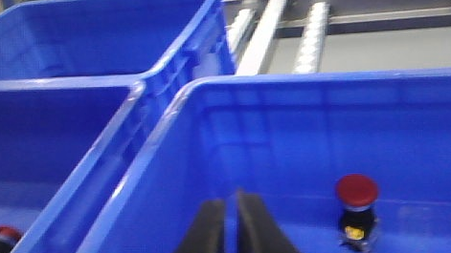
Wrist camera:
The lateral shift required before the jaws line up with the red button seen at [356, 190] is 0.122 meters to the right.
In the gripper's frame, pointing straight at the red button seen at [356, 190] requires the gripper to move down.
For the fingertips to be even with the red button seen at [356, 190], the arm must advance 0.276 meters.
